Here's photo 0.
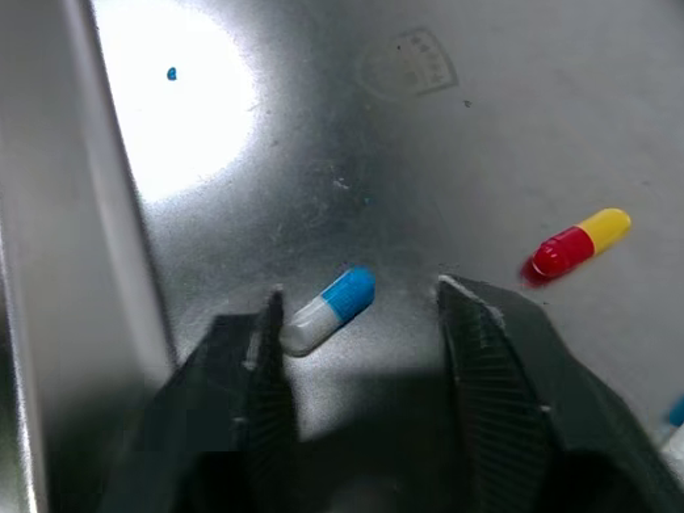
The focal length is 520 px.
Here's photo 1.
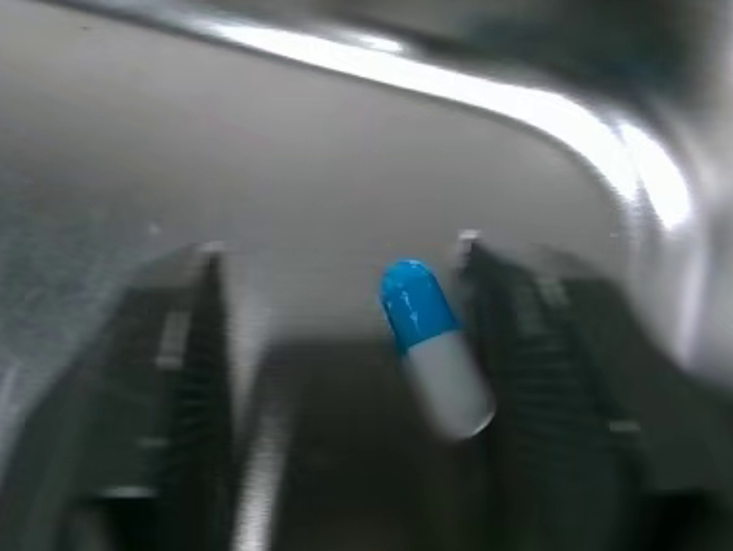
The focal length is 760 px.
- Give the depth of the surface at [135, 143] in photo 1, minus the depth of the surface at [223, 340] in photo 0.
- 32 millimeters
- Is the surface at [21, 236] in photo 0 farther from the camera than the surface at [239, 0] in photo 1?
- no
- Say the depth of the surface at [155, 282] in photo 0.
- 101 millimeters
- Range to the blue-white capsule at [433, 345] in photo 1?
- 98 millimeters
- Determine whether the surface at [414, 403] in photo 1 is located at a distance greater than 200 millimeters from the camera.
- no
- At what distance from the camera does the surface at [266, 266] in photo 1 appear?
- 105 millimeters
